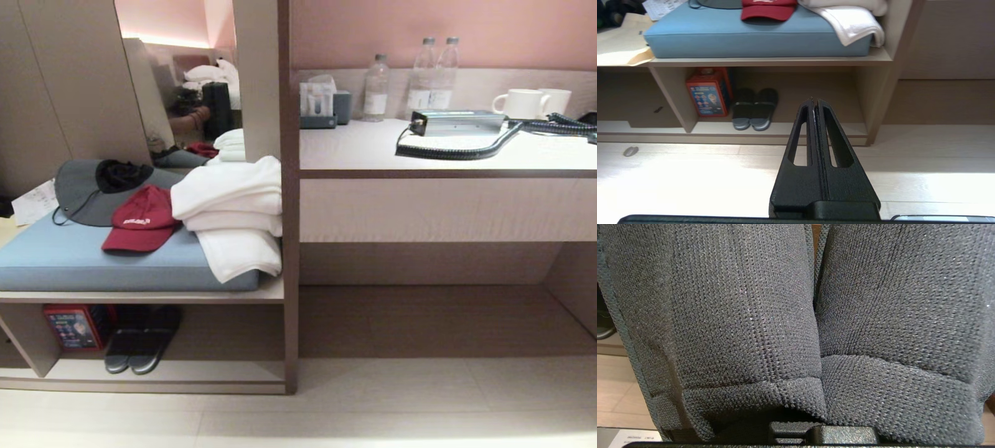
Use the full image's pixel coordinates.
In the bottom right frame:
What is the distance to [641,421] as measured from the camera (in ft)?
2.288

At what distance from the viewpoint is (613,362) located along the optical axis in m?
0.867

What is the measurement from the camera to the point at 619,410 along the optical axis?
720mm

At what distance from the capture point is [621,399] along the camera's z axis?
2.465 ft

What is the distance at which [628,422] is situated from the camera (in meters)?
0.694

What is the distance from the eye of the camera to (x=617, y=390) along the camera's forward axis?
0.775m

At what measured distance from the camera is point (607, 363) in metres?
0.860

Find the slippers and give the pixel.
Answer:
(796, 317)

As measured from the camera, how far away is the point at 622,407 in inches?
28.76
